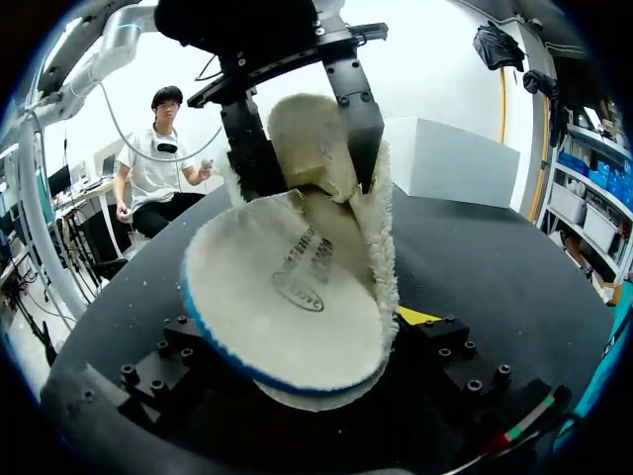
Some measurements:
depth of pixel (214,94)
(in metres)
0.100 m
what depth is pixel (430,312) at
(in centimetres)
12.3 cm
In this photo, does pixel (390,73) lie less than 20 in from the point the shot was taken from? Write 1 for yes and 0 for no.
0
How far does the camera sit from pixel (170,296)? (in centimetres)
12.8 cm
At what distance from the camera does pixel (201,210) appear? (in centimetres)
28.3 cm
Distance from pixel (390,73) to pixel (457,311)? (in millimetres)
1618 mm
